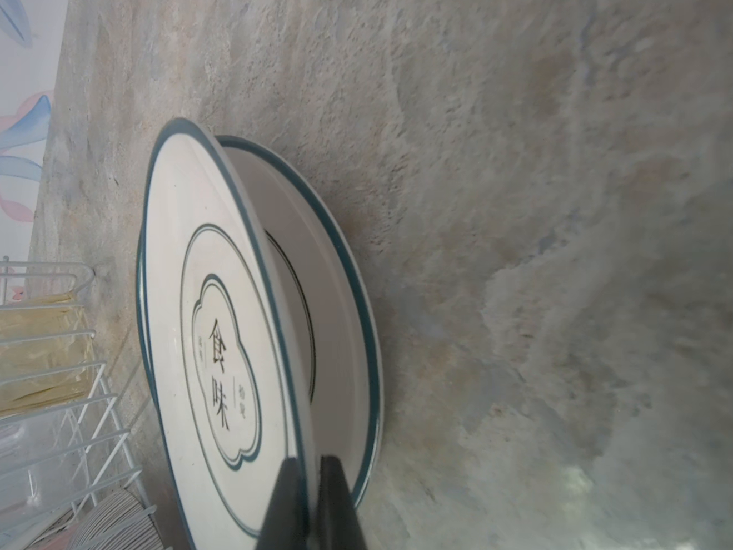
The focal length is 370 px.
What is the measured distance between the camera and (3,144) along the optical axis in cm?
35.9

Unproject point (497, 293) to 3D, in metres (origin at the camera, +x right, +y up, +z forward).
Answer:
(0.037, -0.005, 0.119)

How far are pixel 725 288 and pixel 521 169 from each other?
4.8 cm

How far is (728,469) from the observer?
3.84 inches

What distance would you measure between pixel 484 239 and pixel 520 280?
0.58 inches

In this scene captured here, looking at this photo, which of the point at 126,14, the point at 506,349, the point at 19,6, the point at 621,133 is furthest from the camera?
the point at 19,6

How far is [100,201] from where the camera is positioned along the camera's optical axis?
0.282 meters

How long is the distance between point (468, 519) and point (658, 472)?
0.184 ft

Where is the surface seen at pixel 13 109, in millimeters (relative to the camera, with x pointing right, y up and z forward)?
(-377, 167, 341)

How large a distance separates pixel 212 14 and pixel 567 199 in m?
0.180

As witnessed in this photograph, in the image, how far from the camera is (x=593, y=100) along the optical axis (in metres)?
0.101

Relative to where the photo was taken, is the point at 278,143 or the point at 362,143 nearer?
the point at 362,143

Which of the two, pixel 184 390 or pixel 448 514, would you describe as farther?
pixel 184 390

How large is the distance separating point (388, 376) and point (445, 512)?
0.046 metres

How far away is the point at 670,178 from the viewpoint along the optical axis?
96 millimetres

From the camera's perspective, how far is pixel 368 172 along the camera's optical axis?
0.453 ft

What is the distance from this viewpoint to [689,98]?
0.303 ft

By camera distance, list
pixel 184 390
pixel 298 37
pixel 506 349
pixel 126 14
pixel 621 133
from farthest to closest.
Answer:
pixel 126 14 → pixel 184 390 → pixel 298 37 → pixel 506 349 → pixel 621 133

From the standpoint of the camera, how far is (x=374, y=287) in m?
0.142

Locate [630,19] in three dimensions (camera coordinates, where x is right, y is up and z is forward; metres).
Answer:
(0.059, 0.055, 0.096)

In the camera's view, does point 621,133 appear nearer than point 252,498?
Yes

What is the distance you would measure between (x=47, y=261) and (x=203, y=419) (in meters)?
0.382

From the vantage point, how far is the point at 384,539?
154 millimetres
